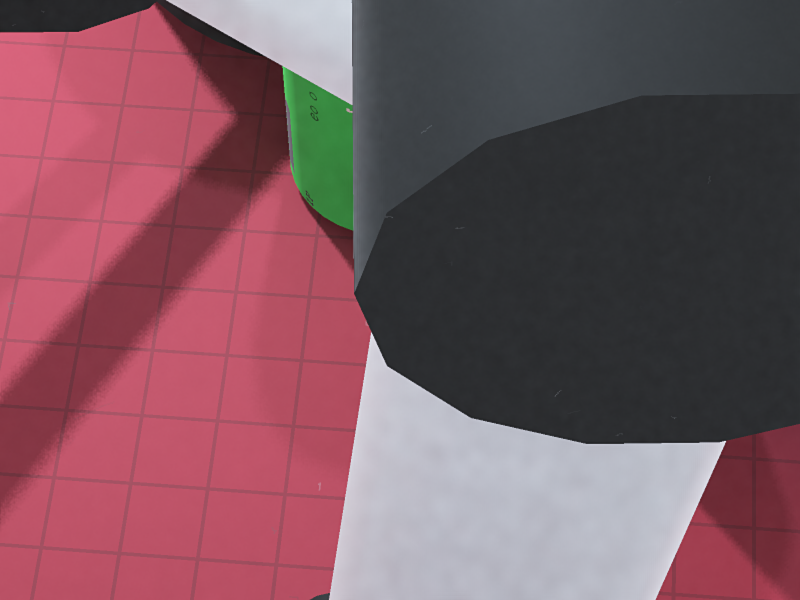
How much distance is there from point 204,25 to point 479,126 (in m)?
0.697

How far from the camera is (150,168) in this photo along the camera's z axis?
93.7 cm

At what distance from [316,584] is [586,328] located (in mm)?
532

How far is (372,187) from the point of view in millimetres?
305

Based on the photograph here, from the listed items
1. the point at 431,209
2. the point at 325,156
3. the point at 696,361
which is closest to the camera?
the point at 431,209

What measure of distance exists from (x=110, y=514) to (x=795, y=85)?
2.000 feet

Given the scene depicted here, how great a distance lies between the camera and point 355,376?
2.902 feet

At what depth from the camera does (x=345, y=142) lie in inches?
34.00

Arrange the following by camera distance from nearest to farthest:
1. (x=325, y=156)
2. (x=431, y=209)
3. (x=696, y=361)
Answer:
(x=431, y=209), (x=696, y=361), (x=325, y=156)

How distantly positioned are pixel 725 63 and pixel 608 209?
0.028 metres

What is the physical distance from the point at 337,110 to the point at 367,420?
43.0 centimetres

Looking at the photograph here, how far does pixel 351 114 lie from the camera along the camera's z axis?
2.778ft

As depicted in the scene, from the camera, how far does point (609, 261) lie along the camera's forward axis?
0.998 ft

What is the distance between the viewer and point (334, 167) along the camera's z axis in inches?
34.70

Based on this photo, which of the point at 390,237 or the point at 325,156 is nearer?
the point at 390,237

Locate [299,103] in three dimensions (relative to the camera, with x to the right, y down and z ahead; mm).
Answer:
(-38, -74, 866)

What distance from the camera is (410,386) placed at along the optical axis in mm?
393

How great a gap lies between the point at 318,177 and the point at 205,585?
0.168 metres

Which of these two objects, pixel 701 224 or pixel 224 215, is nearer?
pixel 701 224

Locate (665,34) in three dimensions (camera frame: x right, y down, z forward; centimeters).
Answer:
(3.2, -3.2, 27.8)

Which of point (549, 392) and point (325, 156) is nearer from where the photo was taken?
point (549, 392)

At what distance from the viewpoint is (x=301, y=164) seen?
90.3cm

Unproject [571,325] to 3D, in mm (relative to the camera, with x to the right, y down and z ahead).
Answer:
(24, 4, 318)
